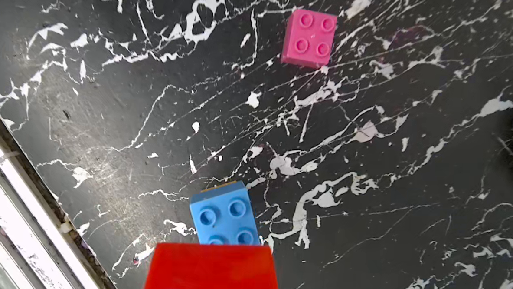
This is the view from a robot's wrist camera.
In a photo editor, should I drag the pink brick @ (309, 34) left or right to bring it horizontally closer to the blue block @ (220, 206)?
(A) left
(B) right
(A)
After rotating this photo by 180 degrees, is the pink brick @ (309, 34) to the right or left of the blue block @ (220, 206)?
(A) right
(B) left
(B)
